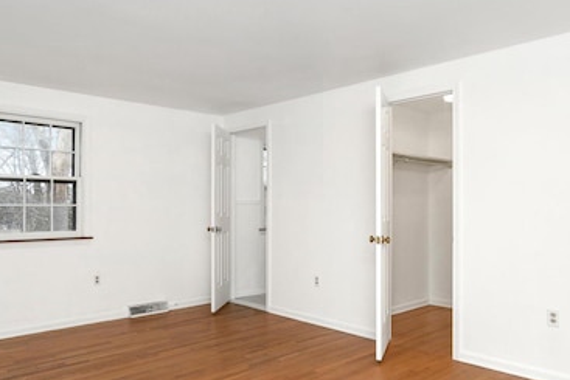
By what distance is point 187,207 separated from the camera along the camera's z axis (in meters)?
5.83

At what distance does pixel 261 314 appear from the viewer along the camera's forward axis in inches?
213

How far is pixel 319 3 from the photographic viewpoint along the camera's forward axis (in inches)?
112

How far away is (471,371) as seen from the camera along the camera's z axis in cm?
349

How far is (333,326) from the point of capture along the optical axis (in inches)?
188

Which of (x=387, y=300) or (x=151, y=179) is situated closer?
(x=387, y=300)

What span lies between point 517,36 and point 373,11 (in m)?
1.18

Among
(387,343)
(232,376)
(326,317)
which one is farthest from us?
(326,317)

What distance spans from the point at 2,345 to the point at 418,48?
14.5 feet

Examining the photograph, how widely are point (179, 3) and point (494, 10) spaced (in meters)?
1.91

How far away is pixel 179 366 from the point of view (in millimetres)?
3598

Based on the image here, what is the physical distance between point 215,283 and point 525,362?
3.28 meters

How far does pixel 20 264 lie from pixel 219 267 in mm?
2116

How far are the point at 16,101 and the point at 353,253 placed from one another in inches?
144

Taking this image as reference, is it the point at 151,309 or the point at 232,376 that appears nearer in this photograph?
the point at 232,376

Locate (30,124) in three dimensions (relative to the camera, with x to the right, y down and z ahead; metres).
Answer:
(-2.60, -0.66, 4.72)

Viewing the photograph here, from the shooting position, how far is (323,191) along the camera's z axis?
16.3ft

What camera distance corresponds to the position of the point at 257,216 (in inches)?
256

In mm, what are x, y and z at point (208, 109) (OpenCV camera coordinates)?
(-954, -992, 5831)

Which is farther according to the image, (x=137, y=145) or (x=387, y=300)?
(x=137, y=145)

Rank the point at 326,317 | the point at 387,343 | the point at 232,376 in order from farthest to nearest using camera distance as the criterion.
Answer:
the point at 326,317 > the point at 387,343 > the point at 232,376

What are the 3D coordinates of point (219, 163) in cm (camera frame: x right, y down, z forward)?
(-79, -31, 561)

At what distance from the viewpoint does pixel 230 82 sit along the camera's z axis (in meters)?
4.58
